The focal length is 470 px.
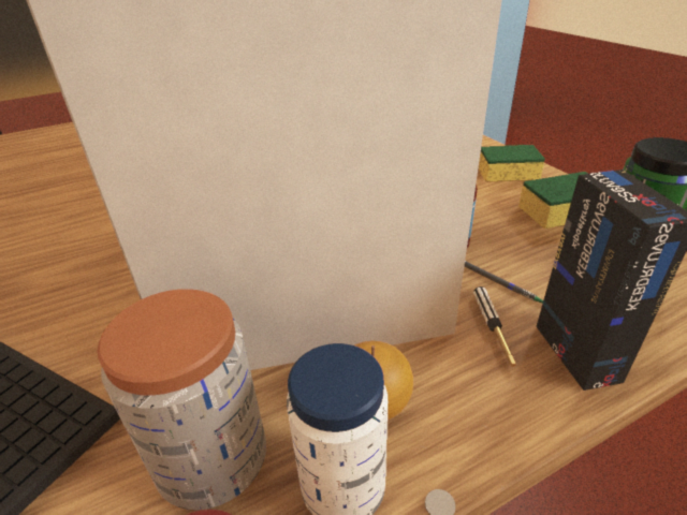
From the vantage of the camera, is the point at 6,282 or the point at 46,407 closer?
the point at 46,407

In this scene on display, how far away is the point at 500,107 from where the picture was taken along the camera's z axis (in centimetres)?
194.9

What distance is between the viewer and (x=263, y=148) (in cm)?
32.5

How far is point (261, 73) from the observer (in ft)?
0.975

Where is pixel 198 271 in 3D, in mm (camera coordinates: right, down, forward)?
(-115, 11, 372)

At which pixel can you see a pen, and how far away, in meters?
(502, 282), 0.529 meters

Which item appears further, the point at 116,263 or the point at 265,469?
the point at 116,263

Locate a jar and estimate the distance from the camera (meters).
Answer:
[339, 429], 0.262 meters

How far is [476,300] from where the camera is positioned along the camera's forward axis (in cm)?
51.4

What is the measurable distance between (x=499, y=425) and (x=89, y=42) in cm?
39.8

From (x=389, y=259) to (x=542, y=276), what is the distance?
239mm

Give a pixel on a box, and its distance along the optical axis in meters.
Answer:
[610,275], 0.358 meters

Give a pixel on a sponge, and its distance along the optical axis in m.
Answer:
[510, 163], 0.721 m

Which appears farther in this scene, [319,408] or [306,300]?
[306,300]

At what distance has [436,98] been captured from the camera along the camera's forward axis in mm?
329

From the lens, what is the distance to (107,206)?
32.7 centimetres

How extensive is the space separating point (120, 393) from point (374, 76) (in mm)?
252

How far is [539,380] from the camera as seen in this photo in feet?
1.393

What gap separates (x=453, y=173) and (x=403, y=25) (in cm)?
11.7

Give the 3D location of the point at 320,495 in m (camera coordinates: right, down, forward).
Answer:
(-0.015, 0.154, 0.304)

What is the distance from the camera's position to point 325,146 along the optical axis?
13.13 inches
